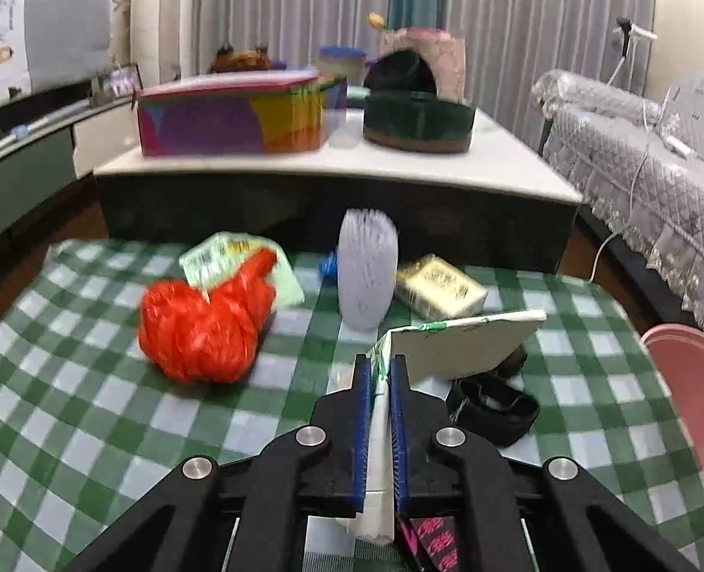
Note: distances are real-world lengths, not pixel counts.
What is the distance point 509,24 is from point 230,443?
2.348 m

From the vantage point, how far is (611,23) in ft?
4.530

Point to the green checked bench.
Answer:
(55,421)

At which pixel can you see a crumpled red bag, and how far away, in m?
(198, 333), 0.225 m

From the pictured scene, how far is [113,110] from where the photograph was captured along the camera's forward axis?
3.997ft

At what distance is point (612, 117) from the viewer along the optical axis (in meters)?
1.293

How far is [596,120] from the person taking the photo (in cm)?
110.7

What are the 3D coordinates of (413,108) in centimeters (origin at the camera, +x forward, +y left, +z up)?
(37.3, -6.7, 20.0)

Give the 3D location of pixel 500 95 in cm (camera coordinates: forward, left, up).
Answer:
(187.2, -88.5, 116.2)

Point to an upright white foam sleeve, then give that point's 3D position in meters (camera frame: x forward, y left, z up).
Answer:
(366, 267), at (0.285, -0.012, 0.015)

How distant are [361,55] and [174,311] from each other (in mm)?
788

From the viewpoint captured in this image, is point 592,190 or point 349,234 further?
point 592,190

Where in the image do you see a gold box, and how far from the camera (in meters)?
[440,286], 0.318 meters

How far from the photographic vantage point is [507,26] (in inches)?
62.86

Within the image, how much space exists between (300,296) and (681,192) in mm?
919

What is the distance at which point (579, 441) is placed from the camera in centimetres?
21.0

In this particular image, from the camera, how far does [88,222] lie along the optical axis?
1182 millimetres

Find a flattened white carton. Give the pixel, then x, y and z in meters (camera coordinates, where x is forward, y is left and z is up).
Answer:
[458, 347], at (0.143, -0.043, -0.025)

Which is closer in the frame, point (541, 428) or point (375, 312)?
point (541, 428)

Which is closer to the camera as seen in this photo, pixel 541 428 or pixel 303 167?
pixel 541 428

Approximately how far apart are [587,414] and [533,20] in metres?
2.288

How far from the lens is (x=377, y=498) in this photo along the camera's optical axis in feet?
0.275
